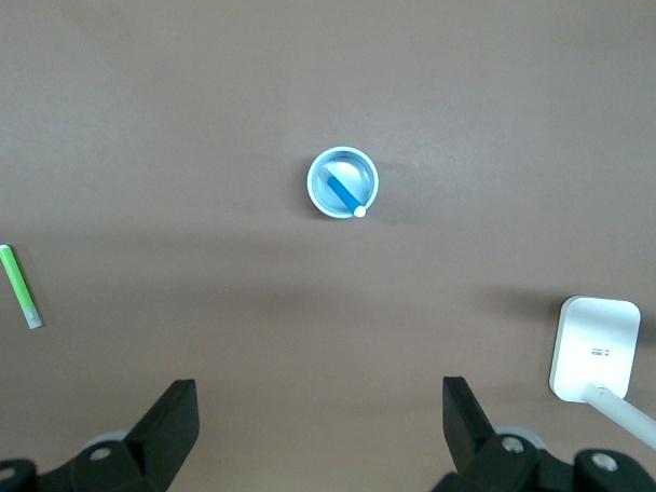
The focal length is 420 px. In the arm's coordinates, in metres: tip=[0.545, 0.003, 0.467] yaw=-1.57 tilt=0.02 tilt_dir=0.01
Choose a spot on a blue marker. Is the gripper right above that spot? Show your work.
Blue marker: pixel (349, 200)
Where the gripper would land: (337, 245)
Gap right in the image ≈ 0.016 m
Gap up in the image ≈ 0.069 m
Image right, in the arm's axes = (cos(yaw), sin(yaw)) = (cos(-1.57), sin(-1.57)) = (0.001, -1.000)
Image up, in the arm's axes = (-sin(yaw), cos(yaw)) = (1.000, 0.001)
Move = gap right * image right + gap up * image up = 0.016 * (0.001, -1.000) + 0.069 * (1.000, 0.001) = (0.069, -0.016) m
Target = tip + move = (0.545, 0.003) + (0.069, -0.016) = (0.614, -0.013) m
Distance to move = sqrt(0.069^2 + (-0.016)^2) = 0.071 m
Lined up (within 0.02 m)? 0.071 >= 0.02, so no
